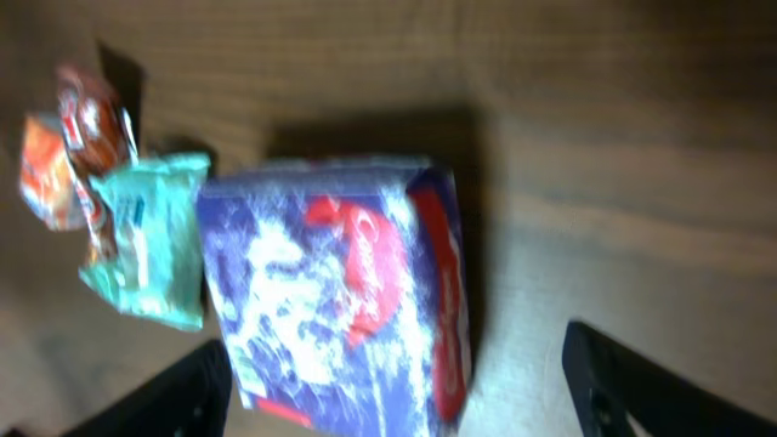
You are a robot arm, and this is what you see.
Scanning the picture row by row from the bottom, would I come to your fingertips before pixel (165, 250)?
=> yes
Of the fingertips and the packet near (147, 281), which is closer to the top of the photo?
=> the packet near (147, 281)
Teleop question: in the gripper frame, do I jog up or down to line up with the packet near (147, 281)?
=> down
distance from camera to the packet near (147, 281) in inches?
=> 9.6 inches
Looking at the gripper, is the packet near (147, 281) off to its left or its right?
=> left
